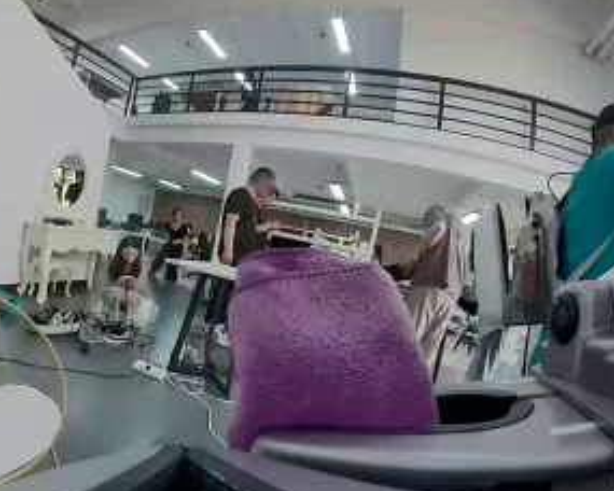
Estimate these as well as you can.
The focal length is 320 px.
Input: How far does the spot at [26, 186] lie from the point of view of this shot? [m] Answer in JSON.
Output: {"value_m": 2.19}
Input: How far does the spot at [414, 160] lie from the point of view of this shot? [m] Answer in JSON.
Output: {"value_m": 4.09}
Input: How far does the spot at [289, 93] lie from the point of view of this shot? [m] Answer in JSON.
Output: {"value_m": 4.69}
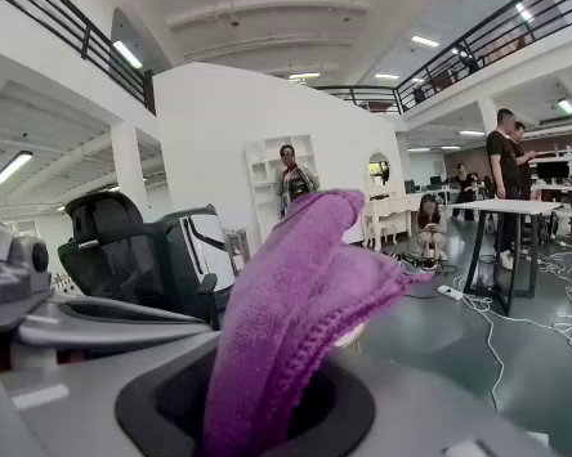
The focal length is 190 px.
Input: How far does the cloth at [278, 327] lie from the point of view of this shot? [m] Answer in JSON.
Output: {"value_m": 0.06}
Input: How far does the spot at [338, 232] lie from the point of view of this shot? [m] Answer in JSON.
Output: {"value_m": 0.09}
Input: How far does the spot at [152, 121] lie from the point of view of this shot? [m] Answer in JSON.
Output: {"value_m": 2.39}
